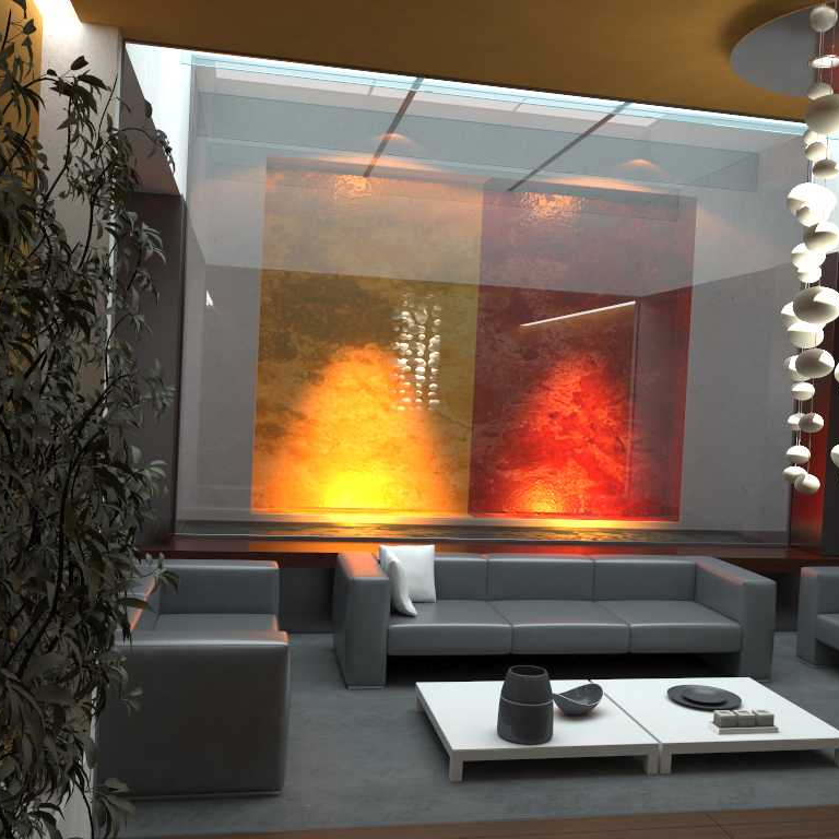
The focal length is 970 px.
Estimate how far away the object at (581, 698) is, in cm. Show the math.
Edges: (557, 706), (603, 691)
Actual size ~ 24.5 cm
Size in pixels = sqrt((603 - 557)**2 + (706 - 691)**2) = 48 px
Depth = focal length * actual size / size in pixels = 970 * 24.5 / 48 = 495.1 cm
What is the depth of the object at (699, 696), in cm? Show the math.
Edges: (667, 694), (741, 700)
Actual size ~ 40.2 cm
Size in pixels = sqrt((741 - 667)**2 + (700 - 694)**2) = 74 px
Depth = focal length * actual size / size in pixels = 970 * 40.2 / 74 = 526.9 cm
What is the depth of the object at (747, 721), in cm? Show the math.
Edges: (709, 723), (774, 722)
Actual size ~ 32.6 cm
Size in pixels = sqrt((774 - 709)**2 + (723 - 722)**2) = 65 px
Depth = focal length * actual size / size in pixels = 970 * 32.6 / 65 = 486.5 cm
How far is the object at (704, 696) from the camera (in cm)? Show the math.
Edges: (682, 694), (725, 696)
Actual size ~ 23.8 cm
Size in pixels = sqrt((725 - 682)**2 + (696 - 694)**2) = 43 px
Depth = focal length * actual size / size in pixels = 970 * 23.8 / 43 = 536.9 cm
